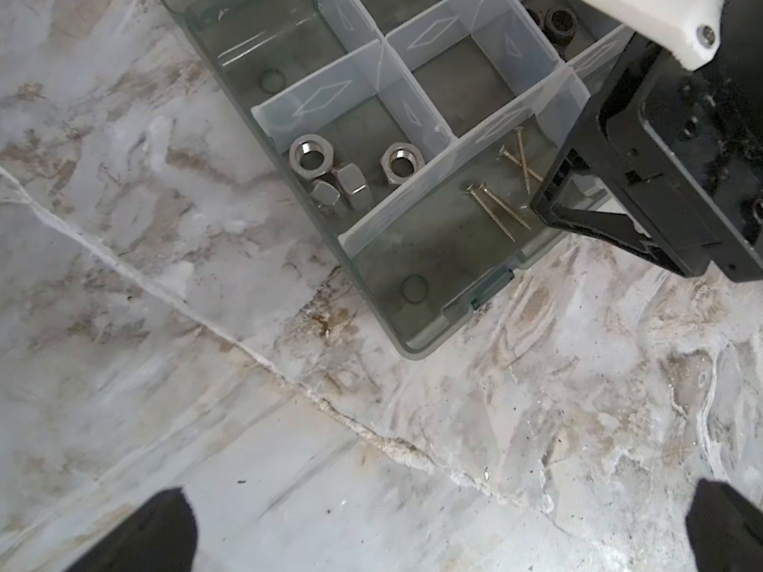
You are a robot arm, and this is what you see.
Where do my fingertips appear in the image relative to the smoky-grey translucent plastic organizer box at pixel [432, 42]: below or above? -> below
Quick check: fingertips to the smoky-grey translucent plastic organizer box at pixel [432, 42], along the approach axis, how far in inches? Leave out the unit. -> 9.9
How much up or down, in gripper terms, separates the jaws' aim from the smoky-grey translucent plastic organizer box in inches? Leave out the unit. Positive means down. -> -1.9
